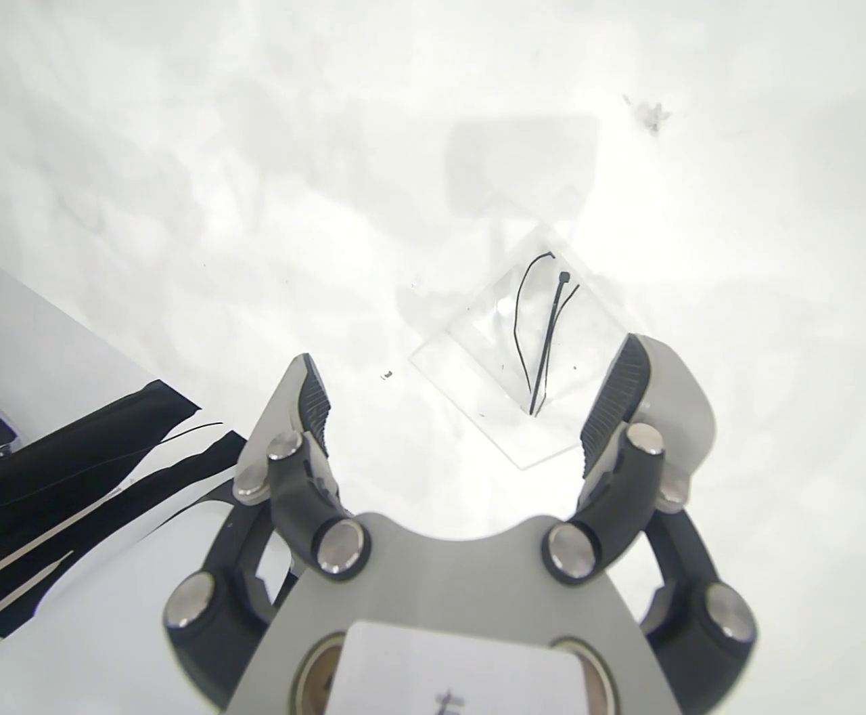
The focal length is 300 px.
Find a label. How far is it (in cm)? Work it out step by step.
Pixel: (392, 669)
Opposite edges: (337, 667), (582, 667)
Size in pixels = 582 - 337 = 245 px
Real size ≈ 3.7 cm
Distance = focal length × real size / size in pixels = 300 × 3.7 / 245 = 4.5 cm
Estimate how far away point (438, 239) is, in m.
0.171
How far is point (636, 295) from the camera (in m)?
0.153
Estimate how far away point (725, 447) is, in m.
0.172
